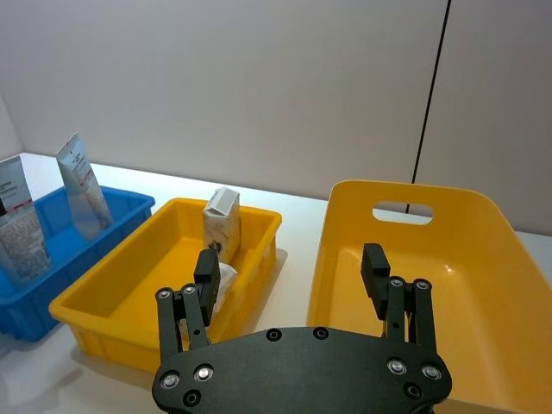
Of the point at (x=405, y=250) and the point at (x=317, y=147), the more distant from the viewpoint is the point at (x=317, y=147).
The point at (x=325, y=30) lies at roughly 51.4 centimetres from the camera.
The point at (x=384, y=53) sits 50.4 centimetres from the camera.
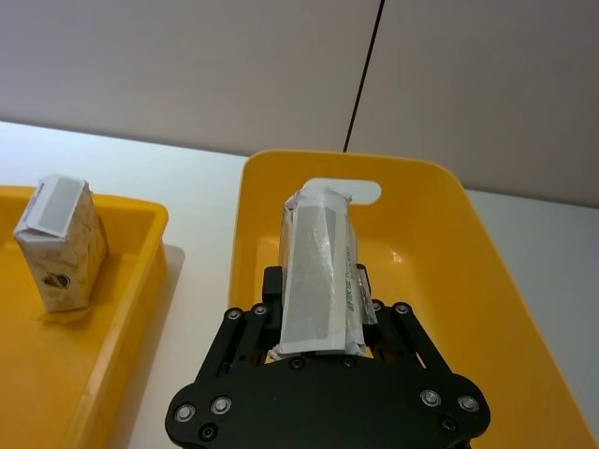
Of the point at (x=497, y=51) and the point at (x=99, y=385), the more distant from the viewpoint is the point at (x=497, y=51).
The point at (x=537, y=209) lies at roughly 55.0 centimetres from the camera.
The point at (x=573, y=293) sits 45.3 centimetres from the camera.
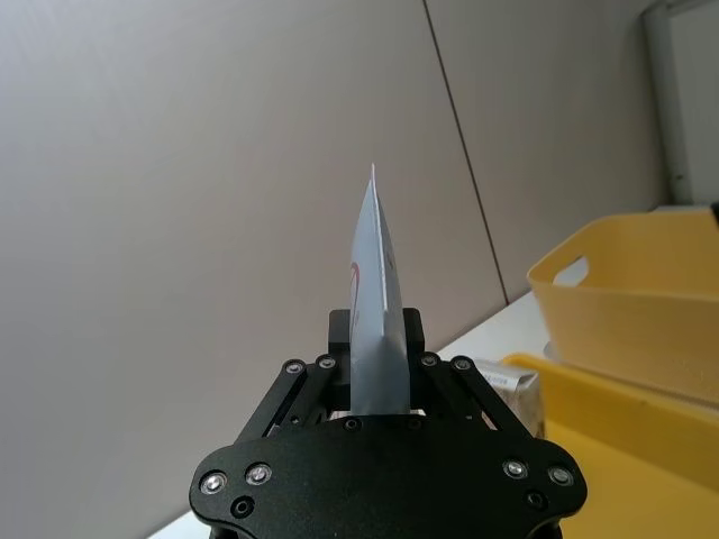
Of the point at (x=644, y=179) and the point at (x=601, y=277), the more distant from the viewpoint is the point at (x=644, y=179).
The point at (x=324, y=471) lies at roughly 10.7 centimetres from the camera.
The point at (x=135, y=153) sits 41.8 centimetres from the camera.
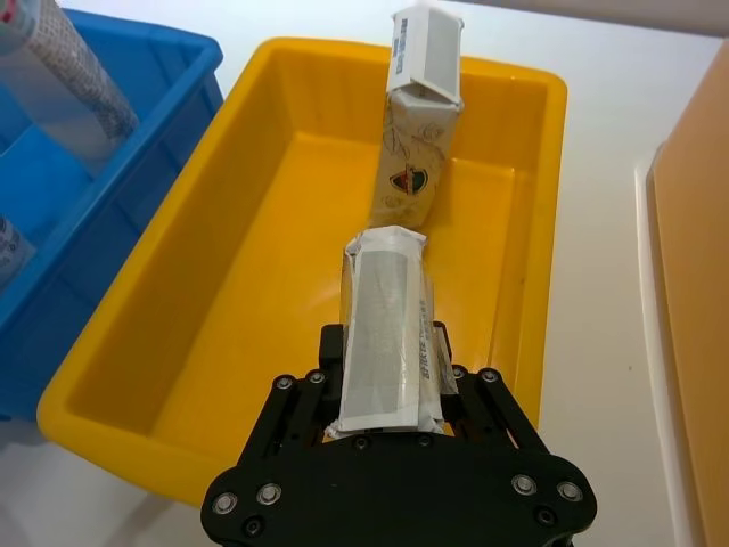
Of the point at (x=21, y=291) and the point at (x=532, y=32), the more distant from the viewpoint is the point at (x=532, y=32).
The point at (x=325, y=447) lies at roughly 11.7 centimetres from the camera.
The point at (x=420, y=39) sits 19.8 centimetres from the camera.
